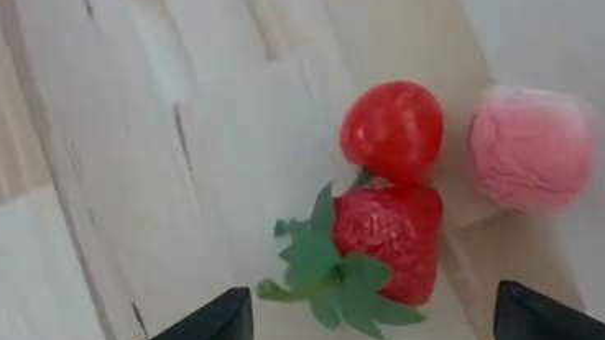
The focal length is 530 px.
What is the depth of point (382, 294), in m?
0.120
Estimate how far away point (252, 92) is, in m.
0.152
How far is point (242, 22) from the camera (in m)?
0.153
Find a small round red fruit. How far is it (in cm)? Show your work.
Pixel: (390, 128)
Edges: (349, 109), (441, 149)
Size in pixels = sqrt((441 - 349)^2 + (149 - 109)^2) = 100 px
Real size: about 2.4 cm
Depth = focal length * real size / size in pixels = 530 * 2.4 / 100 = 12.7 cm
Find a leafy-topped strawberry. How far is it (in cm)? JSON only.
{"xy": [385, 243], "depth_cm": 11.6}
